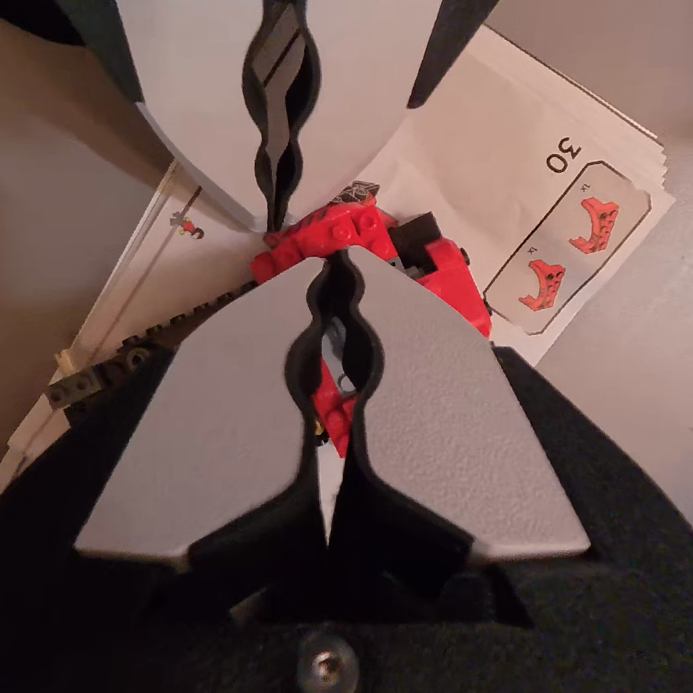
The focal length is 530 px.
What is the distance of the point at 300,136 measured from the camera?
0.12 m

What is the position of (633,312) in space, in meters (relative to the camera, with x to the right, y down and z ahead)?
(0.093, -0.013, 0.174)

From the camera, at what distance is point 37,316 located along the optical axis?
171 millimetres

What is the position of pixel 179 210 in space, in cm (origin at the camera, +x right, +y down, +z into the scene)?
(-5.3, -4.5, 16.4)

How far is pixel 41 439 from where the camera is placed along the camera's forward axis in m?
0.18

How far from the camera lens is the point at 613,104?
0.16 m

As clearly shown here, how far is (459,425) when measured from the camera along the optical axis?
8.2 centimetres

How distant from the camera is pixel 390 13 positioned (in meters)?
0.10

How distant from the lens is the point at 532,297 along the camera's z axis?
0.562 ft

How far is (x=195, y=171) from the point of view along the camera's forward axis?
0.411ft

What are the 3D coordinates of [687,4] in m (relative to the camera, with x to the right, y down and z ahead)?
(0.102, -0.104, 0.153)

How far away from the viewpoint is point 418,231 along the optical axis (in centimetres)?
15.7
